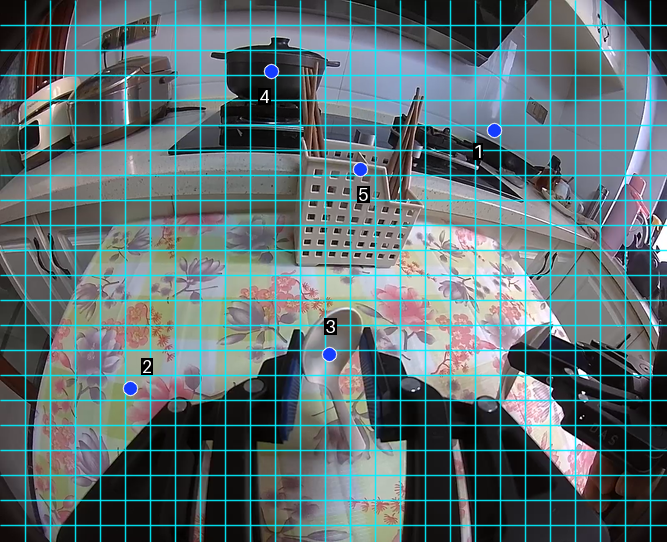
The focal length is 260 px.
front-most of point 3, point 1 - point 3
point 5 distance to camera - 24.6 cm
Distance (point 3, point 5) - 19.5 cm
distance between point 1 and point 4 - 103.0 cm
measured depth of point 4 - 37.7 cm
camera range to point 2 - 17.2 cm
